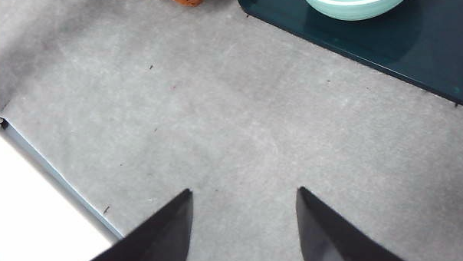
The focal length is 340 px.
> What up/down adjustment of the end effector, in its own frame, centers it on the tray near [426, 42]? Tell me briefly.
That's 23 mm up, gripper frame.
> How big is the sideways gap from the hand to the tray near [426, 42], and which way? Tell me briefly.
I'd say 158 mm right.
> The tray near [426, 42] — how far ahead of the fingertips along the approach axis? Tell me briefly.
About 198 mm along the axis.
